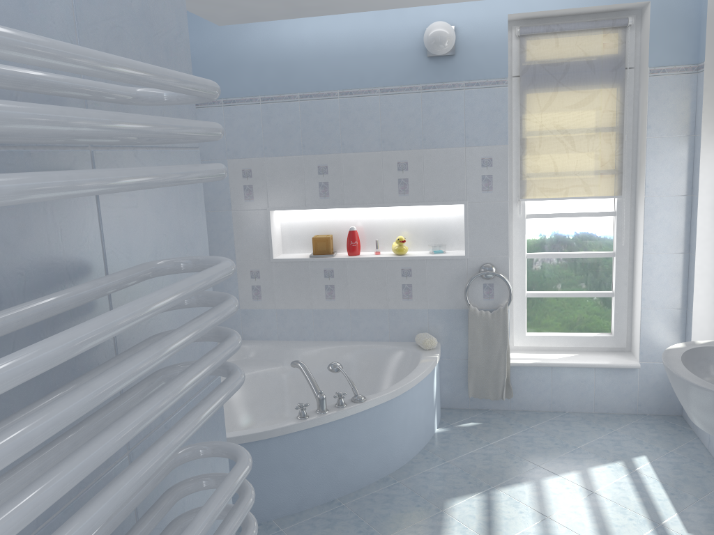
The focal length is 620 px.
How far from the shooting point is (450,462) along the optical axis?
3323mm

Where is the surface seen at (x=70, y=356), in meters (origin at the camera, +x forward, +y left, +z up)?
(0.38, 0.18, -0.06)

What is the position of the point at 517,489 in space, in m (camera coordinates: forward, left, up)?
(3.03, -0.78, -1.09)

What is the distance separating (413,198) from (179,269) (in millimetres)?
3220

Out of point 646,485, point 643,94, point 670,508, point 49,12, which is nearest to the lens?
point 49,12

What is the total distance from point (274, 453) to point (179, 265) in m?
2.33

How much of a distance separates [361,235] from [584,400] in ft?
5.76

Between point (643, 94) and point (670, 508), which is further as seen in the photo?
point (643, 94)

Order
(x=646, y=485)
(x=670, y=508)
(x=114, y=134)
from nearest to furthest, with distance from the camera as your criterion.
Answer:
(x=114, y=134) → (x=670, y=508) → (x=646, y=485)

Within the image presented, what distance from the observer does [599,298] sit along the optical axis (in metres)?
3.91

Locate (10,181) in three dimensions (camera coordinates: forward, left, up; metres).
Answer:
(0.34, 0.19, 0.05)

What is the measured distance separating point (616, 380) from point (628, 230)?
0.92m

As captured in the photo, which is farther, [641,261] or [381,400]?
[641,261]

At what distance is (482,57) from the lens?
11.8ft

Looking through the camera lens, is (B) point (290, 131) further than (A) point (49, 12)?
Yes

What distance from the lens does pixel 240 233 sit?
4082 millimetres

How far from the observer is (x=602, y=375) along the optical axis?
3.79 metres

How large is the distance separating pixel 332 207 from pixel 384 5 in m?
1.26

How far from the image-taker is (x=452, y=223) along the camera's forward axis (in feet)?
13.1

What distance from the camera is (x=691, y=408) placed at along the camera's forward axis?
7.05ft

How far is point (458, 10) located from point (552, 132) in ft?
3.01

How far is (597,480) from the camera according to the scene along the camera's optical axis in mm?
3075

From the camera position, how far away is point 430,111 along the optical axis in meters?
3.70
